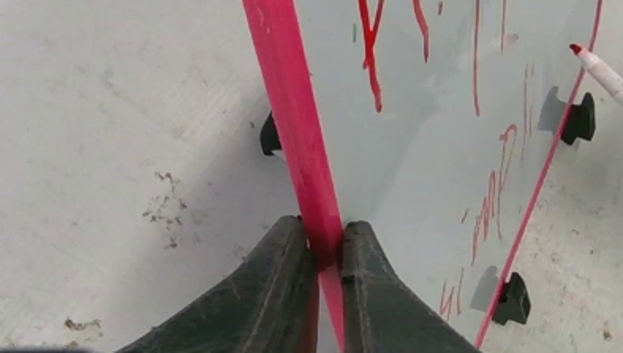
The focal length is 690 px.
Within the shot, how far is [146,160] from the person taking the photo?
1.102 ft

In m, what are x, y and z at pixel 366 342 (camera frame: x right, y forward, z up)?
(0.007, 0.082, -0.020)

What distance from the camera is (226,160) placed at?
0.351 meters

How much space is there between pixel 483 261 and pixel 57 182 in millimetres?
196

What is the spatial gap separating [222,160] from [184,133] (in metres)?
0.023

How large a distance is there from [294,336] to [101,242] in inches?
9.24

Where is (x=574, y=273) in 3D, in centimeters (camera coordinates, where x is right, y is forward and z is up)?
(16.0, 40.9, -5.9)

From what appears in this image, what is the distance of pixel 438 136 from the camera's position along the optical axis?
0.633ft

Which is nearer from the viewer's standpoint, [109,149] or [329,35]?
[329,35]

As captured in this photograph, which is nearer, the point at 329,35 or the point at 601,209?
the point at 329,35

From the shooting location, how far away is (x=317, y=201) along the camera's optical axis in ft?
0.416

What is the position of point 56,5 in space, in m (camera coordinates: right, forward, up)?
(-0.127, 0.347, 0.086)

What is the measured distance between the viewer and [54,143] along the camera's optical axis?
1.060 feet

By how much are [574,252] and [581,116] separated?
8.7 cm

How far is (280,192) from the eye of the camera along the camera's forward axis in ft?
1.171

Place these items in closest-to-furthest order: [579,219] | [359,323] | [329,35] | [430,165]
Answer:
[359,323] → [329,35] → [430,165] → [579,219]

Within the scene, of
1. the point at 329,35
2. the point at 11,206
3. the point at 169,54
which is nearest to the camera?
the point at 329,35

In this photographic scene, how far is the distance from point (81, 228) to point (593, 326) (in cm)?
29.2

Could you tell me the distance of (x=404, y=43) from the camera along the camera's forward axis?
14.8cm

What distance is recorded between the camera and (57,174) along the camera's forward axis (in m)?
0.319

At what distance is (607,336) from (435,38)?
1.002ft

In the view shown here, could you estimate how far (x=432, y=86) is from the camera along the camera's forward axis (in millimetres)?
175

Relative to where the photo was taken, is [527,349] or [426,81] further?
[527,349]
